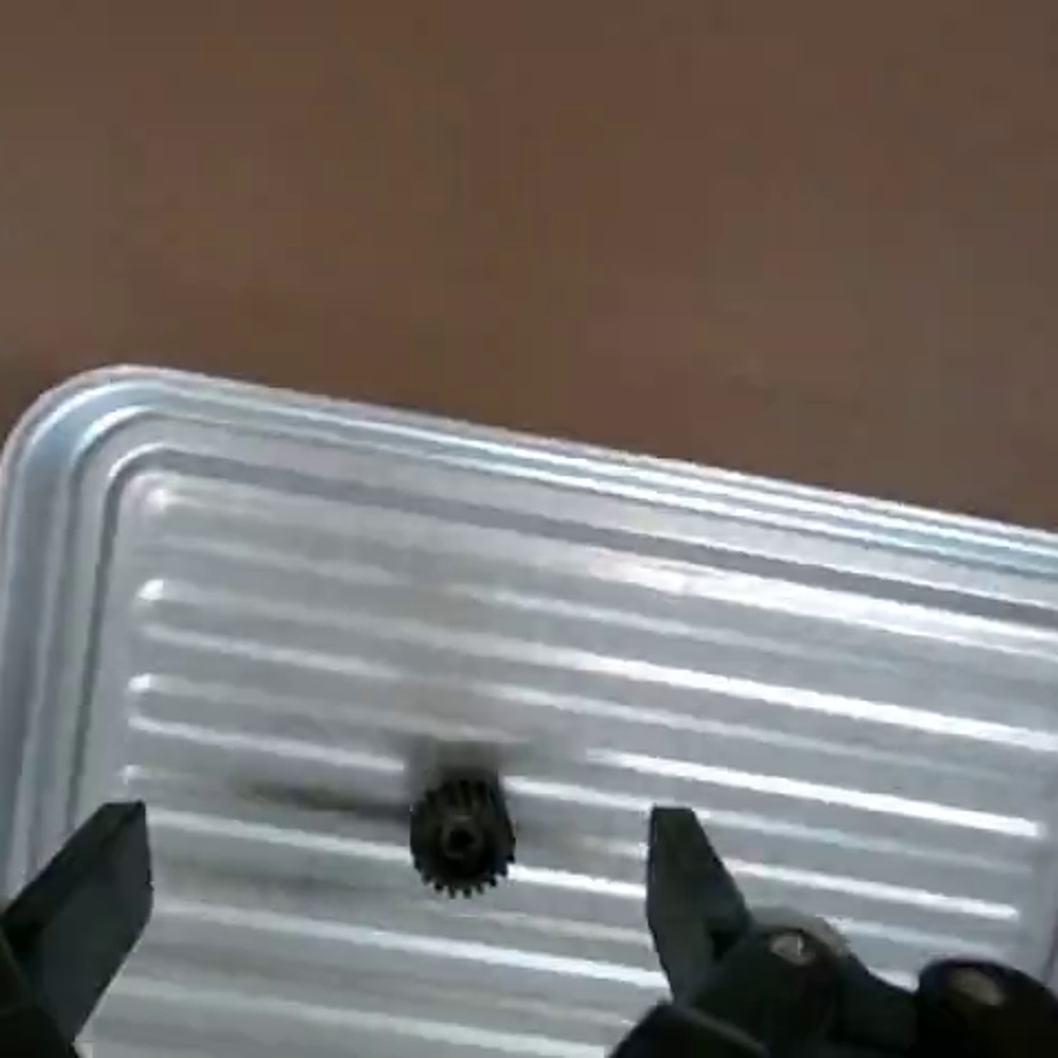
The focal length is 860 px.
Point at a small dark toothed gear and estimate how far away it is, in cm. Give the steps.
Pixel: (461, 832)
Edge pixels: (443, 781), (477, 890)
Apparent size = √((477 - 443)² + (890 - 781)²) = 114 px
True size ≈ 2.3 cm
Depth = focal length × true size / apparent size = 860 × 2.3 / 114 = 17.4 cm
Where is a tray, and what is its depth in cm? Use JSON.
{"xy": [261, 600], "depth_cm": 17.7}
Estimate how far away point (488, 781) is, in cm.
18.3
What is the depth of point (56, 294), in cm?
17.2
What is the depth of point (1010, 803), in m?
0.186
